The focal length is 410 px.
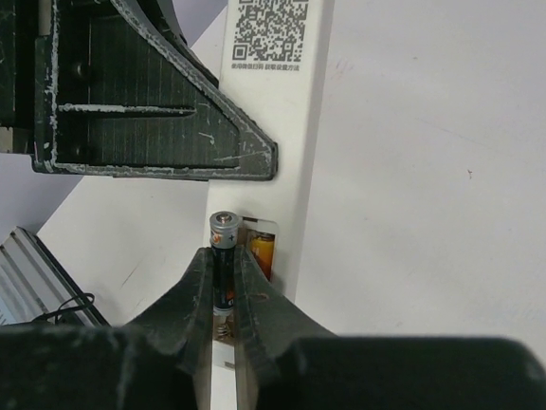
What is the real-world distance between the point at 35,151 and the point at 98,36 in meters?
0.050

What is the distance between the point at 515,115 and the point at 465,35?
13.0 cm

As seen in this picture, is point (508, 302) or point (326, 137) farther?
point (326, 137)

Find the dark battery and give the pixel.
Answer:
(223, 236)

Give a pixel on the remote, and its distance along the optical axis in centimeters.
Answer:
[294, 148], 14.1 centimeters

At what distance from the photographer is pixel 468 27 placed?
54.0 centimetres

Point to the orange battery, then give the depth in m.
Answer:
(263,249), 0.145 m

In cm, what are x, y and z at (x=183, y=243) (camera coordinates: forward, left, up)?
(54.2, 12.2, -5.2)

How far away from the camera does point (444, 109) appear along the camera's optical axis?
50.5 centimetres

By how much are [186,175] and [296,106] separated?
0.147 feet

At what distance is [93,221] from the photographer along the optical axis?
0.607m

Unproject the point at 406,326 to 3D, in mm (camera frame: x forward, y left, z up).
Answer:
(425, -132, -122)

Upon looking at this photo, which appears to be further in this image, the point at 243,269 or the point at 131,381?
the point at 243,269

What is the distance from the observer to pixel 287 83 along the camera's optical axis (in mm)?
139

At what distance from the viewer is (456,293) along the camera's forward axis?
423mm

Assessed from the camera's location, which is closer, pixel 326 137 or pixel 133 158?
pixel 133 158

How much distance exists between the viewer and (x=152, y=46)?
14.5 cm

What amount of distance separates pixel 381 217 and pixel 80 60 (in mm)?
387

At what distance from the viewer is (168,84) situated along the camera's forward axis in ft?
0.476

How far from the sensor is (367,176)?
1.645 ft
